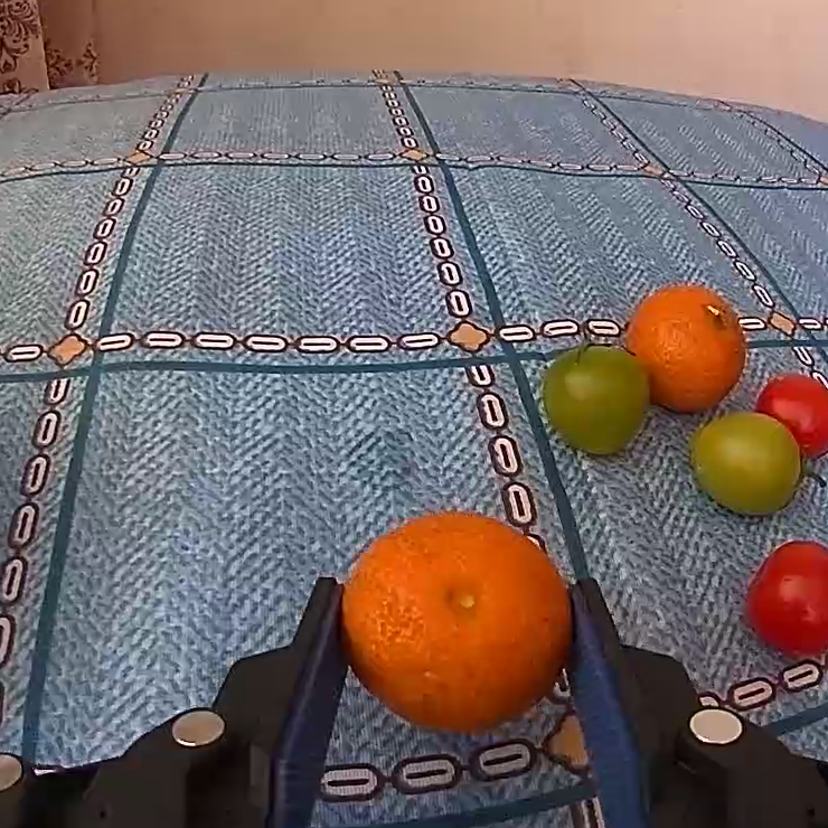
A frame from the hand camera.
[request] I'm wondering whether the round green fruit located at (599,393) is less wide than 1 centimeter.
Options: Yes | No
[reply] No
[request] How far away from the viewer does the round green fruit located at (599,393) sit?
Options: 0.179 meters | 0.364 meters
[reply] 0.179 meters
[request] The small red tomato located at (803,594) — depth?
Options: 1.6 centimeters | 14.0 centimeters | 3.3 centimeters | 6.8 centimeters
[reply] 14.0 centimeters
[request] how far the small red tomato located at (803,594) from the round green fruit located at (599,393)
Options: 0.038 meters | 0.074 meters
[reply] 0.074 meters
